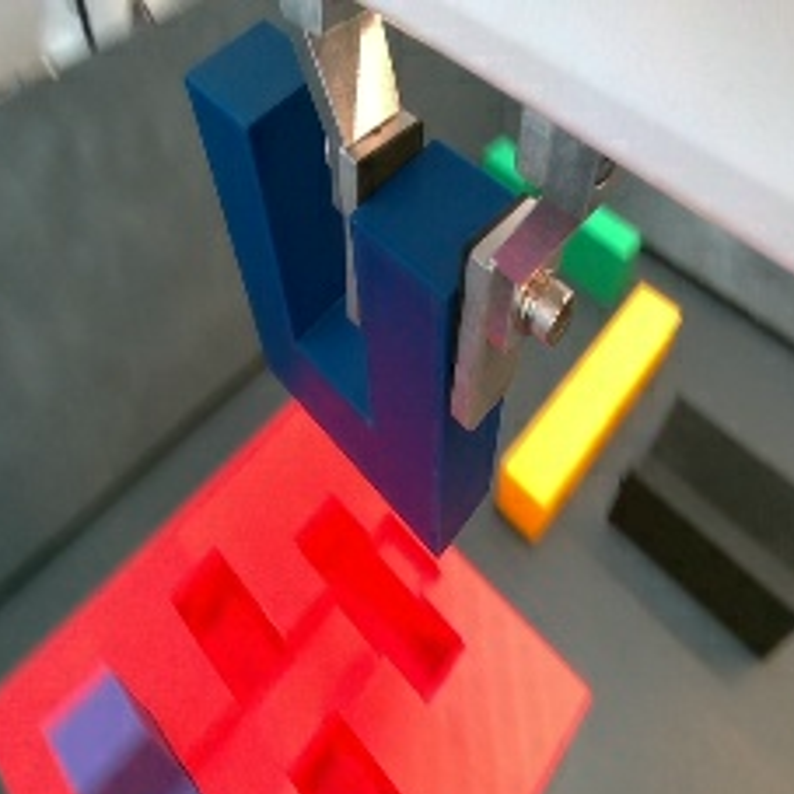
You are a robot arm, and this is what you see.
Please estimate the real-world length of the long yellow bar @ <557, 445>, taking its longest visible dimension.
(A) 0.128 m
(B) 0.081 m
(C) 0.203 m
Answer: C
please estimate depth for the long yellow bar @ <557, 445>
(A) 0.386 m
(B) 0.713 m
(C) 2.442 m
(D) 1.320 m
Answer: A
